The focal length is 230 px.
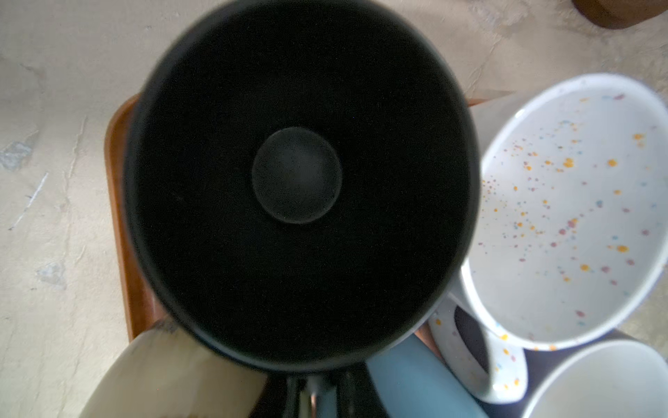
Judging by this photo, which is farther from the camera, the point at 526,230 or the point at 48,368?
the point at 48,368

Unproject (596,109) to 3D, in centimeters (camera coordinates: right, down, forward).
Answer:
(9.8, -3.1, 8.3)

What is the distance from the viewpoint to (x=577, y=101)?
8.1 centimetres

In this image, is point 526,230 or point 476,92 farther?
point 476,92

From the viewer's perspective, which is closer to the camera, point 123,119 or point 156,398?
point 156,398

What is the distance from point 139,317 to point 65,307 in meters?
0.049

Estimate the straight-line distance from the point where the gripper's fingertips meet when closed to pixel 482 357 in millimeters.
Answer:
76

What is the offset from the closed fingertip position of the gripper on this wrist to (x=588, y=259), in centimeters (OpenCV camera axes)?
(11.8, -2.7, 0.9)

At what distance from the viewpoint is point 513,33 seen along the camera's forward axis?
6.58 inches

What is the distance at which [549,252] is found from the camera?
0.116 meters

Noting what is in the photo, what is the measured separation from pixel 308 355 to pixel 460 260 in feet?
0.162

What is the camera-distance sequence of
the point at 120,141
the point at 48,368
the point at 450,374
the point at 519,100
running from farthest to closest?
the point at 48,368, the point at 120,141, the point at 450,374, the point at 519,100

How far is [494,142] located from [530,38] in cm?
17.0

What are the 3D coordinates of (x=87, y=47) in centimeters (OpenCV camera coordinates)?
(-13.3, -8.2, 13.3)

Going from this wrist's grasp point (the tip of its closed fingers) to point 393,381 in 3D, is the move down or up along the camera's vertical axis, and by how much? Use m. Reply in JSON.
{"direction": "down", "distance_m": 0.023}

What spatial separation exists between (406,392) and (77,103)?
0.223 meters

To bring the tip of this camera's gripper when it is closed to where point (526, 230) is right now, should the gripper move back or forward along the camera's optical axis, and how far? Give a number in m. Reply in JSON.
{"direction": "forward", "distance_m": 0.036}

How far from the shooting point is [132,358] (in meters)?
0.099

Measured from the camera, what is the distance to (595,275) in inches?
3.88

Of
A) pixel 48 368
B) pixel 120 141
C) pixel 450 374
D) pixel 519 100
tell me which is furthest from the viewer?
pixel 48 368

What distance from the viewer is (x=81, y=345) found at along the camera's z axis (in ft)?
0.511

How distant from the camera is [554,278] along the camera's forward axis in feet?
0.353

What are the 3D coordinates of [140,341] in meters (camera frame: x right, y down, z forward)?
(-0.081, 0.059, 0.105)

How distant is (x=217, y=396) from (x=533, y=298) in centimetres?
13.7

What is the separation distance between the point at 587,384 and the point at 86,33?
1.128ft

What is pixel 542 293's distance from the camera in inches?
4.15

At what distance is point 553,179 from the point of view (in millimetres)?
117
